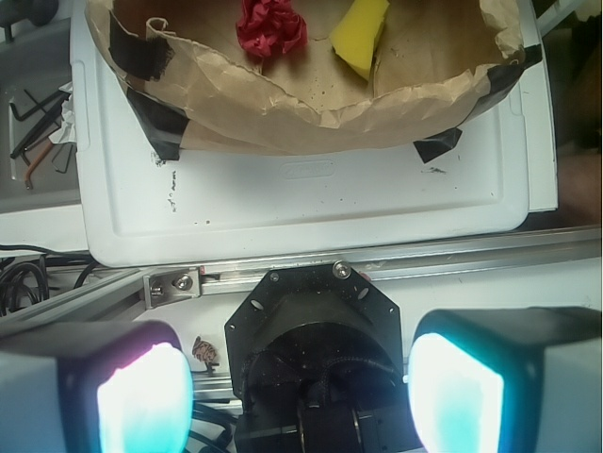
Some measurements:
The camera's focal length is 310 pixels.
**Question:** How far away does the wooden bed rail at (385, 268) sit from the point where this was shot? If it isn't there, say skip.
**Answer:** skip

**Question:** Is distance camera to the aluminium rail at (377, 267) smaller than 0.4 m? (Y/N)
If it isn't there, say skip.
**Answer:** Y

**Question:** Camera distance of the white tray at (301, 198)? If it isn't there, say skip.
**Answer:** It's roughly 0.285 m from the lens.

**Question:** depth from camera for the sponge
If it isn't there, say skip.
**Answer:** 0.245 m from the camera.

